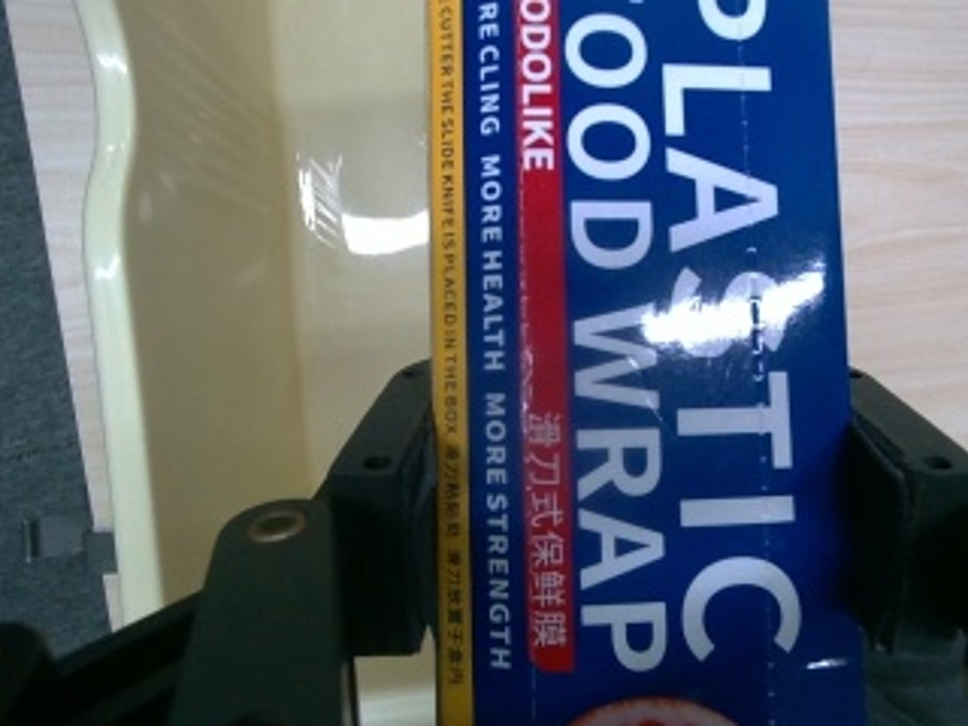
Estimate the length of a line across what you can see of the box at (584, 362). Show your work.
Real span ≈ 5.2 cm
Edges: (436, 365), (845, 357)
Span in pixels = sqrt((845 - 436)^2 + (365 - 357)^2) = 409 px
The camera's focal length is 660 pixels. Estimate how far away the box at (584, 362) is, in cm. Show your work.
Distance = focal length * real span / span in pixels = 660 * 5.2 / 409 = 8.4 cm
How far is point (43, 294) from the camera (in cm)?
95.7
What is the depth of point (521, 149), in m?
0.083
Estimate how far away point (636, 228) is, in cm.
8.4
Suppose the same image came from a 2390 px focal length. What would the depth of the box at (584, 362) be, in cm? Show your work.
Distance = focal length * real span / span in pixels = 2390 * 5.2 / 409 = 30.4 cm
